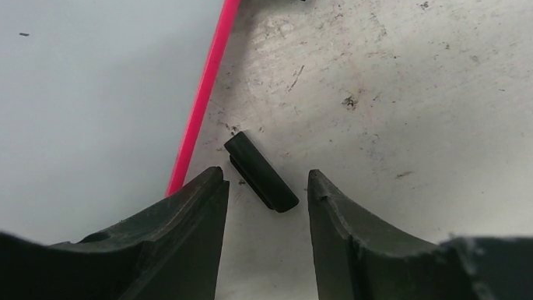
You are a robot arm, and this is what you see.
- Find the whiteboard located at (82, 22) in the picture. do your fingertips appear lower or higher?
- The fingertips are lower in the picture.
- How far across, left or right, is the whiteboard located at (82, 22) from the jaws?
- Taken left-right from the claw, the whiteboard located at (82, 22) is located 5.0 cm left.
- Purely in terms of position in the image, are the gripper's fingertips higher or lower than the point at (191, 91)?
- The gripper's fingertips are lower in the image.
